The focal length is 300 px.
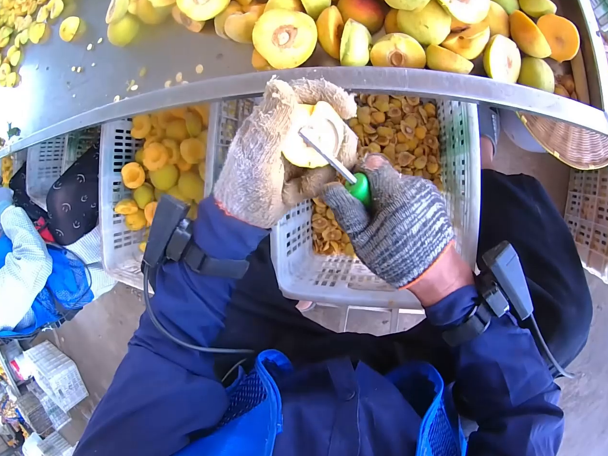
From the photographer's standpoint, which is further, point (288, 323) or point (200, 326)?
point (288, 323)

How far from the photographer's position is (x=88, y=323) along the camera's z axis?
4.107 feet

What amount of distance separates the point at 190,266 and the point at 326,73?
0.792ft

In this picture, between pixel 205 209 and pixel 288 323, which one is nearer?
pixel 205 209

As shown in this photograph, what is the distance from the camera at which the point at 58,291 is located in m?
0.657

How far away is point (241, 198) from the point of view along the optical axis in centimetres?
23.1

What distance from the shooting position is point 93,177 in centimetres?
62.6

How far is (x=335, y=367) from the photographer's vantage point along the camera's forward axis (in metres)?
0.296

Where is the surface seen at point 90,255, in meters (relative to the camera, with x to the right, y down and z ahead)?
(-0.639, 0.081, 0.717)

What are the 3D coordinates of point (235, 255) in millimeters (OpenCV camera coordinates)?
(-66, 27, 280)

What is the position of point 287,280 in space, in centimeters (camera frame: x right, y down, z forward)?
(-3.1, 9.8, 55.1)

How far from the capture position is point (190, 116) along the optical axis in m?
0.596

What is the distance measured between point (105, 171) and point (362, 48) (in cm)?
67.2

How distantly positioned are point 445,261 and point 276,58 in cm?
26.7

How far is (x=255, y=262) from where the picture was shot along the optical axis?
42.6 centimetres

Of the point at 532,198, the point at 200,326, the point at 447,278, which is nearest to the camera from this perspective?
the point at 447,278

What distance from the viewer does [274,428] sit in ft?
0.656

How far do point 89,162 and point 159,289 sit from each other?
56.8cm

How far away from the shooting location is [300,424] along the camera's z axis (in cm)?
22.3

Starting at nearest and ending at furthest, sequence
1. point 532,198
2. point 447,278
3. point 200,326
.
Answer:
point 447,278, point 200,326, point 532,198

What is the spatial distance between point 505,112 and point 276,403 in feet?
2.482

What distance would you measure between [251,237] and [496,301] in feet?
0.770
